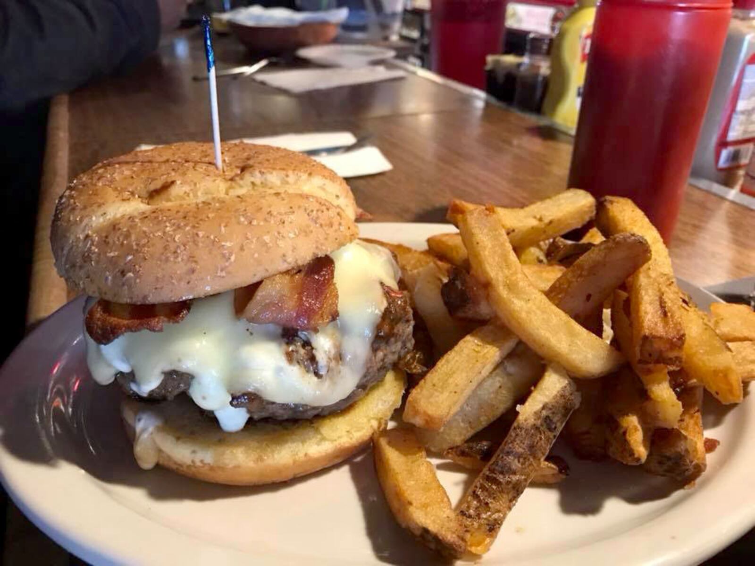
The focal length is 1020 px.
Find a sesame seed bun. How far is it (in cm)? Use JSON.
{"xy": [196, 222], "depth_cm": 35.9}
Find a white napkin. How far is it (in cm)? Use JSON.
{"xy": [324, 140], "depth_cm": 74.7}
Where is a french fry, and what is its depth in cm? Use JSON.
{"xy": [567, 298], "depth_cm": 37.9}
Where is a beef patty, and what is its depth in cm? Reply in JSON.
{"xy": [304, 355], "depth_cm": 37.5}
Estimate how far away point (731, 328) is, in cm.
39.4
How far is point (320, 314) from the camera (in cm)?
36.8
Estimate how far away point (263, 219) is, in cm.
36.4
